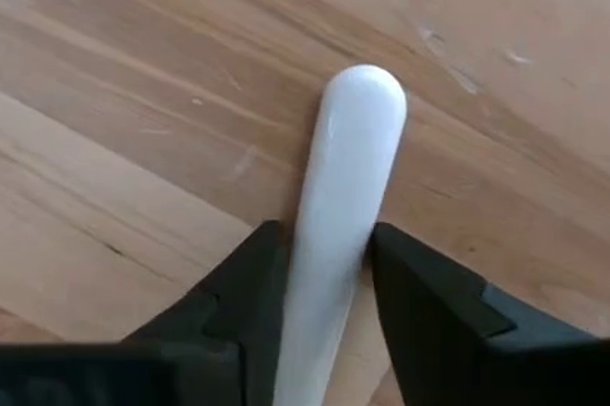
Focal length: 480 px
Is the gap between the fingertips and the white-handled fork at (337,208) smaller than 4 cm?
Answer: Yes
